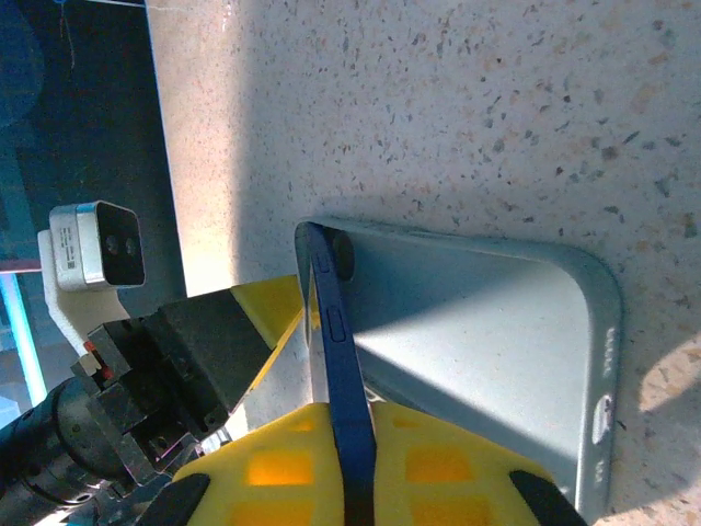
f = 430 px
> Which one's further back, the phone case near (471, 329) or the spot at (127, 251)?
spot at (127, 251)
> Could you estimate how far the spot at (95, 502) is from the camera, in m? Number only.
0.243
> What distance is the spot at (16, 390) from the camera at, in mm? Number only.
586
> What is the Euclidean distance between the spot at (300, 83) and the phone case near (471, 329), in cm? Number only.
14.4
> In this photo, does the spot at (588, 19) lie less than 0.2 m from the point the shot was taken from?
yes
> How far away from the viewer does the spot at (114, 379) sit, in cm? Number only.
17.9
